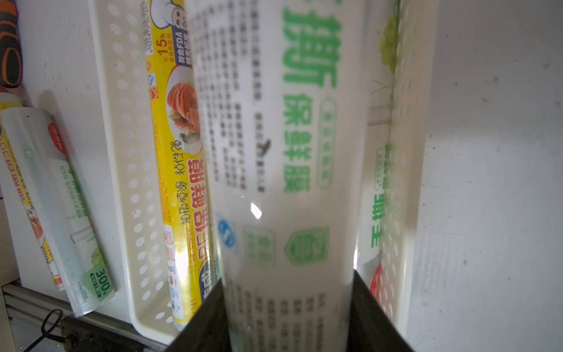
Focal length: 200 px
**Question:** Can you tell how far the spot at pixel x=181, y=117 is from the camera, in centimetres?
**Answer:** 16.8

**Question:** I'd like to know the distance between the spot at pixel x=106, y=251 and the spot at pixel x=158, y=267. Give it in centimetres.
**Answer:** 16.6

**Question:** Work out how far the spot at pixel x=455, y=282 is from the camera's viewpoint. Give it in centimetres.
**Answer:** 19.3

